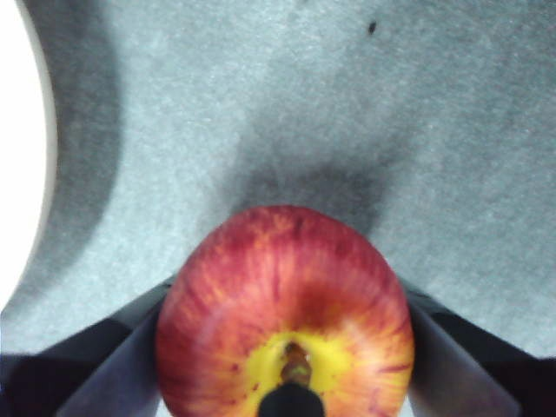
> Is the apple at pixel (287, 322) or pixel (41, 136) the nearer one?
The apple at pixel (287, 322) is nearer the lens.
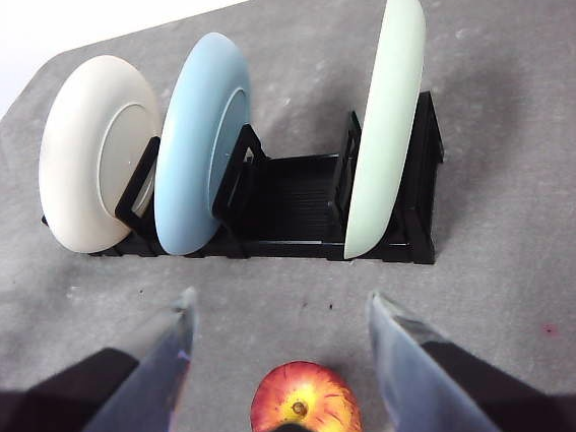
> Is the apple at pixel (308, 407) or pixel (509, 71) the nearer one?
The apple at pixel (308, 407) is nearer the lens.
